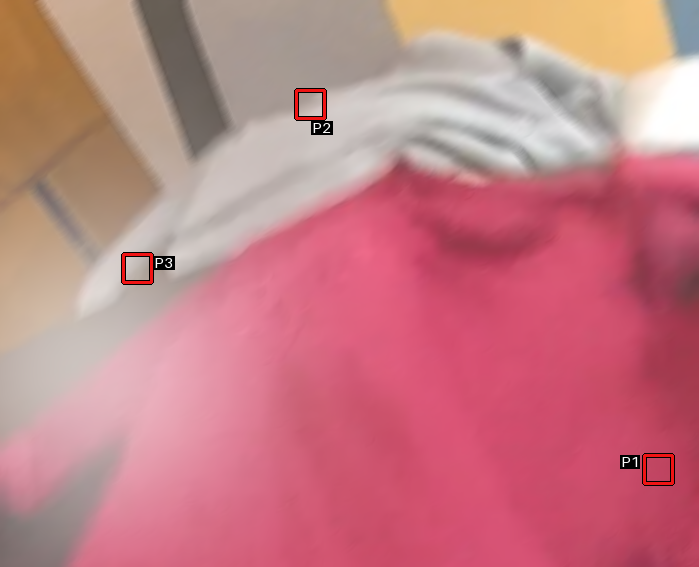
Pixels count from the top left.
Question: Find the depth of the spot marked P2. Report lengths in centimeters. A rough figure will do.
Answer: The spot marked P2 is at a depth of 99 centimetres.

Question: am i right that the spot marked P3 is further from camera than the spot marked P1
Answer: yes

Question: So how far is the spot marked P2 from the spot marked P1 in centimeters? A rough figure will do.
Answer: The spot marked P1 lies at a distance from the spot marked P2 of about 89 centimetres.

